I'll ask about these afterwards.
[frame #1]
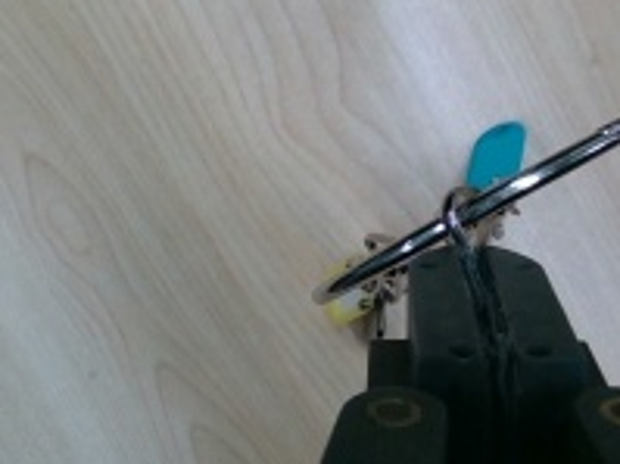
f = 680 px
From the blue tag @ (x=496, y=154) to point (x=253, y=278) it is 10.8 centimeters.
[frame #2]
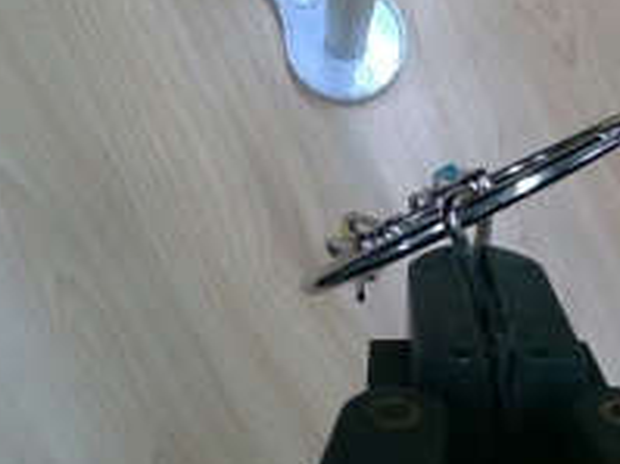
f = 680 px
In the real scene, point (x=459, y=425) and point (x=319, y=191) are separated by 26.8 centimeters, point to point.
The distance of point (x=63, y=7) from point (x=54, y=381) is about 17.8 centimeters.
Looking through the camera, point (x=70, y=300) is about 34.3 centimeters away.
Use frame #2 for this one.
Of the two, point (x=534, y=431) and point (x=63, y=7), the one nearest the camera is point (x=534, y=431).
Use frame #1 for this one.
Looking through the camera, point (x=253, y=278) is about 27.4 centimeters away.
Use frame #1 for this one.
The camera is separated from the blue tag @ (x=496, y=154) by 26.2 centimeters.
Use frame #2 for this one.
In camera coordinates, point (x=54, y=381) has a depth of 34.3 centimeters.
